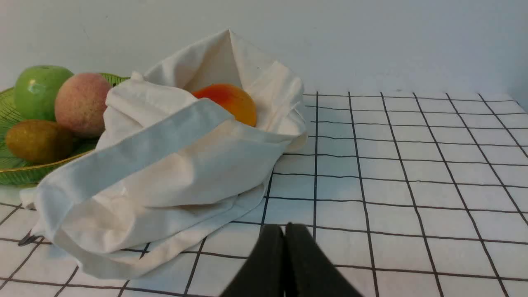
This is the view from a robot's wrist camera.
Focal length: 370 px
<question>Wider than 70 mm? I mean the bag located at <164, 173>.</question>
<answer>Yes.</answer>
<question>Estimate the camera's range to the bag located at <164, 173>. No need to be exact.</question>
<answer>299 mm.</answer>
